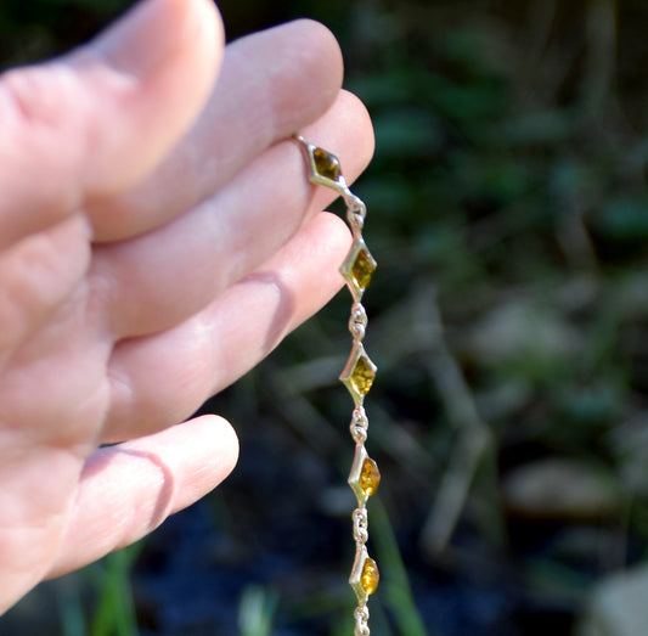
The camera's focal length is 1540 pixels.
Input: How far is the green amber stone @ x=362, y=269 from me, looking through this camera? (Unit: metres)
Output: Approx. 0.358 m.
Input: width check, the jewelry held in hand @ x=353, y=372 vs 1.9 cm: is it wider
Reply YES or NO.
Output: NO.
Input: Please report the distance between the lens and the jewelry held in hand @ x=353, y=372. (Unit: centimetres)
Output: Approx. 36.4 cm.
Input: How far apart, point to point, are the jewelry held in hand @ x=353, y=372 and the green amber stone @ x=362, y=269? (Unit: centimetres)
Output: Approx. 2.5 cm.
